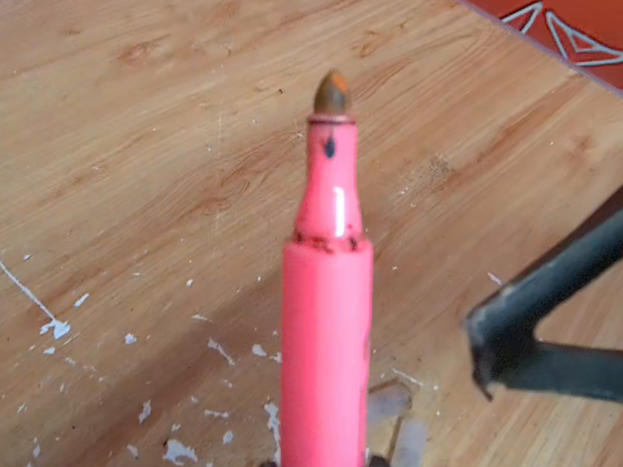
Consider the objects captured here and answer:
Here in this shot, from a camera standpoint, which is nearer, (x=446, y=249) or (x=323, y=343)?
(x=323, y=343)

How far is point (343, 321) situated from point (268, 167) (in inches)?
13.60

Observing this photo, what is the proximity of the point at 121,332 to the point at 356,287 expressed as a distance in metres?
0.278

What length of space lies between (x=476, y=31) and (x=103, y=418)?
20.37 inches

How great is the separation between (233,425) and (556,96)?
17.05 inches

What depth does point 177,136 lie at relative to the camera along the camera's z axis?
42.7cm

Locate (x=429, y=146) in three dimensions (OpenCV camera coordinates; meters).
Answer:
(0.106, -0.074, 0.453)

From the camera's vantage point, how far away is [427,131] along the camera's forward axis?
1.519ft

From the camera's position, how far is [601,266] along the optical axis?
0.115 metres

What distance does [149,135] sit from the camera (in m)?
0.426

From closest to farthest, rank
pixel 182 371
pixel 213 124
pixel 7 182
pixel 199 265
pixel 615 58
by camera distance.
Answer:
pixel 182 371 → pixel 199 265 → pixel 7 182 → pixel 213 124 → pixel 615 58

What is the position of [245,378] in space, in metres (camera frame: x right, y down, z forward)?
(-0.040, 0.082, 0.317)

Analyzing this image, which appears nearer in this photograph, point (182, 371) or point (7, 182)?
point (182, 371)

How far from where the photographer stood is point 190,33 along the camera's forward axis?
1.678 feet

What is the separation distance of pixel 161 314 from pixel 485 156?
30.1cm

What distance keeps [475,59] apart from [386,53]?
0.321 ft

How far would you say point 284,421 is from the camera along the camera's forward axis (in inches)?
3.40

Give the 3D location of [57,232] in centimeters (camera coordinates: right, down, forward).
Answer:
(-17.9, -0.2, 36.2)

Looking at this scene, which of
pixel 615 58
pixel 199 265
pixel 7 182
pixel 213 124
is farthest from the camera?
pixel 615 58

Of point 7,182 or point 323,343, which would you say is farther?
point 7,182

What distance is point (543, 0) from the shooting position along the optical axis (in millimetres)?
618

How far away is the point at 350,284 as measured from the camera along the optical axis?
81 mm

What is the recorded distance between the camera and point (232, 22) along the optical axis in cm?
53.1
